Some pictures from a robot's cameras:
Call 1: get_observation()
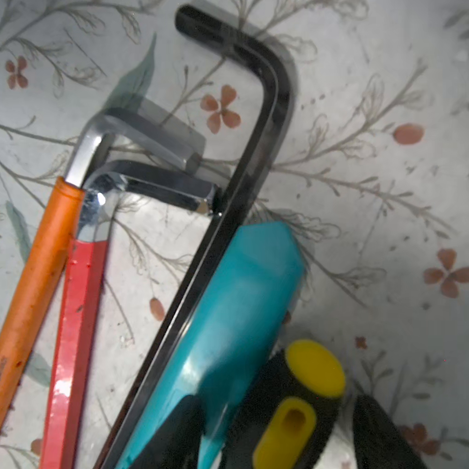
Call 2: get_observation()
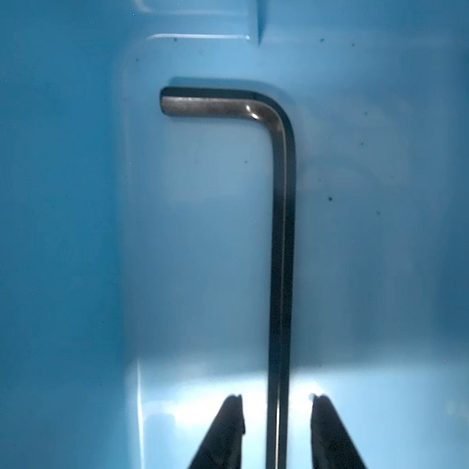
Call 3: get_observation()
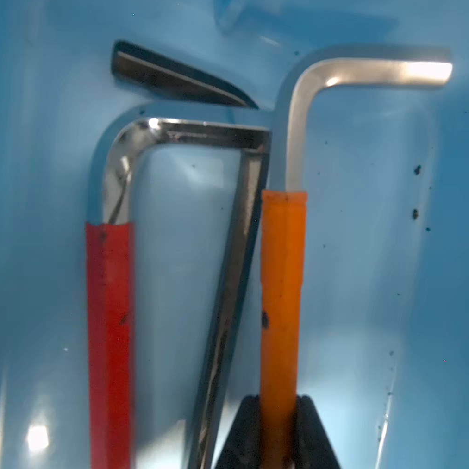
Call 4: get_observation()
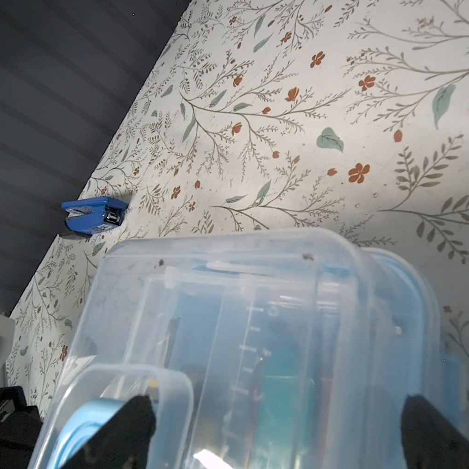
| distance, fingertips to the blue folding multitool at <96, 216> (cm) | 43.5 |
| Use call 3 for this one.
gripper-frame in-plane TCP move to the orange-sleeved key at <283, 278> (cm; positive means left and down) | -0.2, -4.4 |
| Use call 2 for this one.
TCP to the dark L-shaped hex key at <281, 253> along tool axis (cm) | 4.0 |
